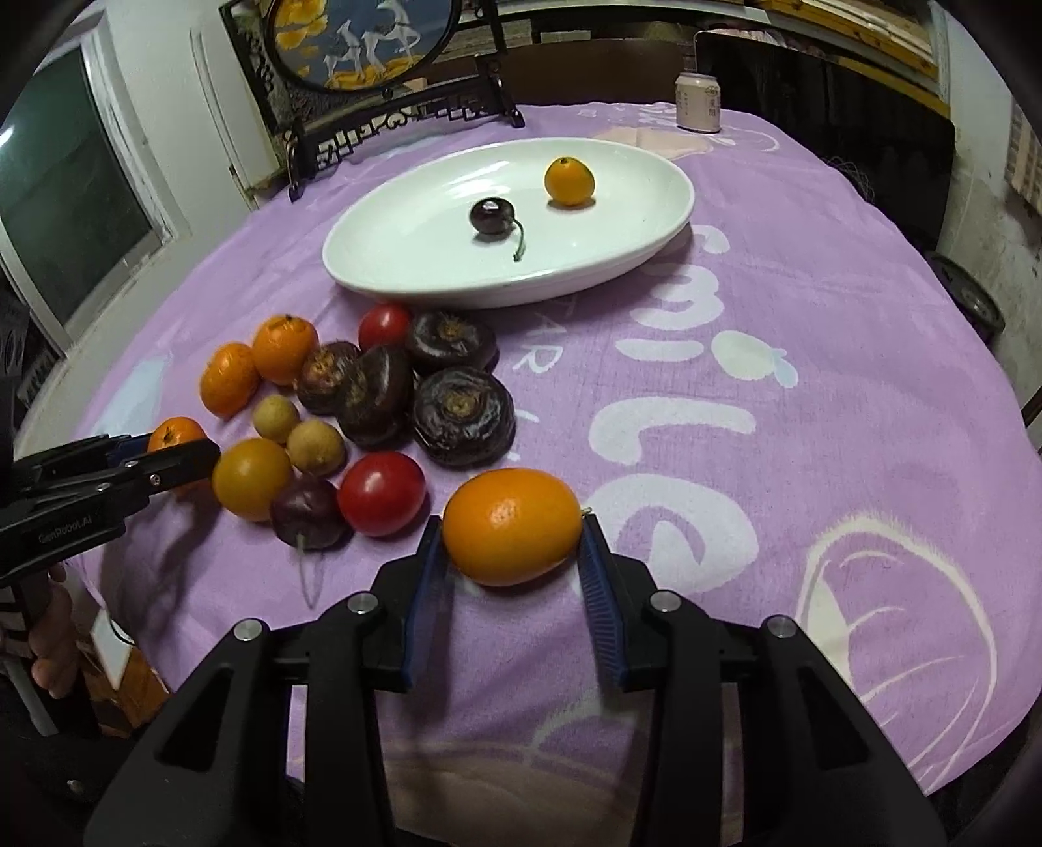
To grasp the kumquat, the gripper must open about four centimetres.
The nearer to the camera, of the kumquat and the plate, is the kumquat.
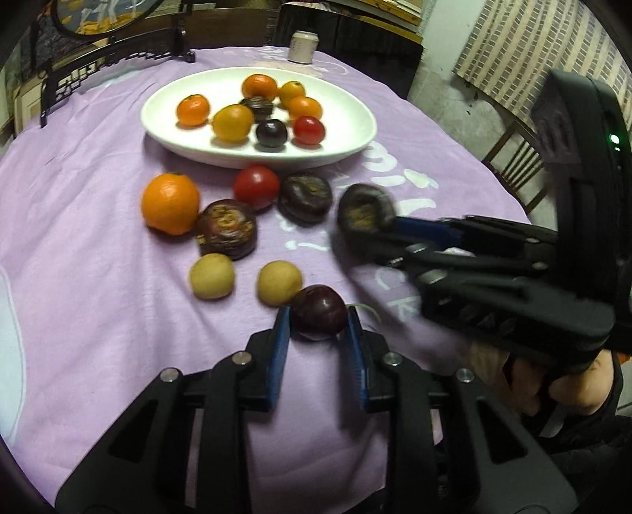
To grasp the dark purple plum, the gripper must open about three centimetres.
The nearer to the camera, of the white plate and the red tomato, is the red tomato.
